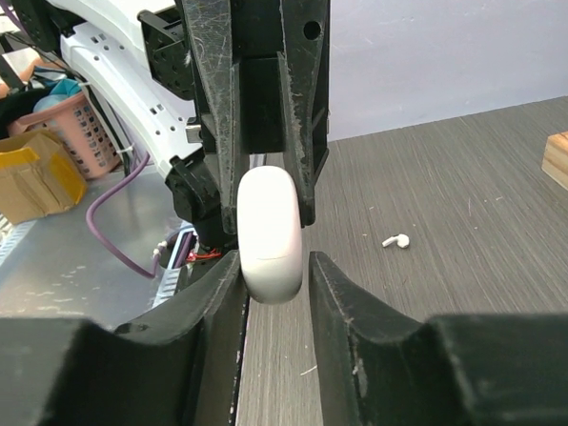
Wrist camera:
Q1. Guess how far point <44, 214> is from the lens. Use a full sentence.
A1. Point <44, 214> has a depth from the camera of 731 mm.

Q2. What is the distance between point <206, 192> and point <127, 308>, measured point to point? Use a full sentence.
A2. The direct distance between point <206, 192> and point <127, 308> works out to 193 mm.

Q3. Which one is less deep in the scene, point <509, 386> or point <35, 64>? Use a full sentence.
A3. Looking at point <509, 386> and point <35, 64>, the camera sits closer to point <509, 386>.

